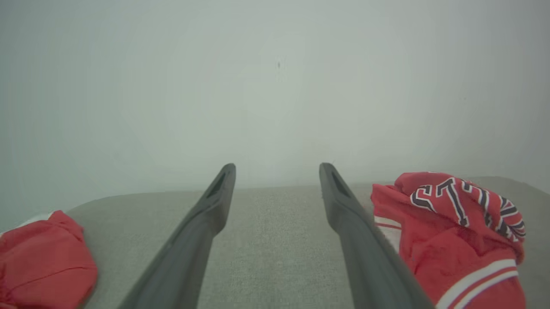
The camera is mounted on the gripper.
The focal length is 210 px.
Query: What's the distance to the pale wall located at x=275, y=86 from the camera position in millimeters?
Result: 520 millimeters.
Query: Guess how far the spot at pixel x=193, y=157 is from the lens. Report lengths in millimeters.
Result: 560 millimeters.
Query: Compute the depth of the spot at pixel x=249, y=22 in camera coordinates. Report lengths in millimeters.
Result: 464 millimeters.
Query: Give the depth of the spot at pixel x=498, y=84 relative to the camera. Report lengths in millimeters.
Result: 577 millimeters.
